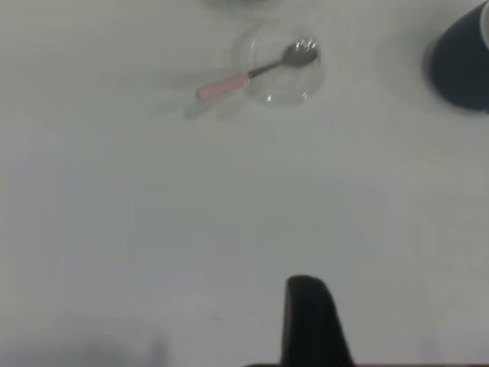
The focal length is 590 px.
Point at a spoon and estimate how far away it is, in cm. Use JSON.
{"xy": [301, 53], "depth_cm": 57.6}
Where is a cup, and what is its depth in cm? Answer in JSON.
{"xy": [467, 71], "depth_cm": 53.6}
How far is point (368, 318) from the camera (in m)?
0.523
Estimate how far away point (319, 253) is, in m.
0.531
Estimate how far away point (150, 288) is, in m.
0.504
